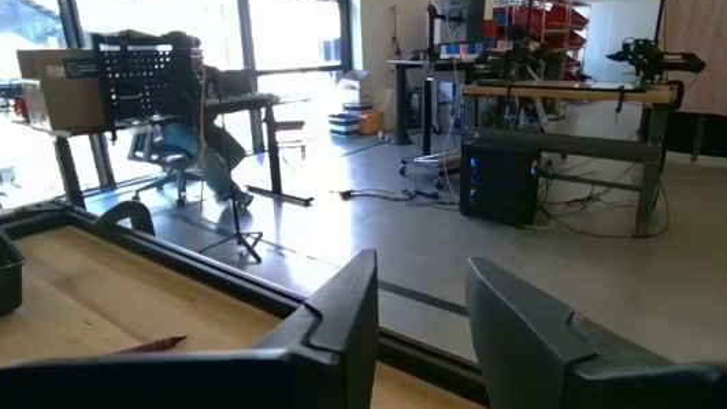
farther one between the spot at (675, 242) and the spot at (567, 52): the spot at (567, 52)
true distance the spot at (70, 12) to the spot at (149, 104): 1.8 meters
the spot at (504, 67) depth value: 3.1 meters
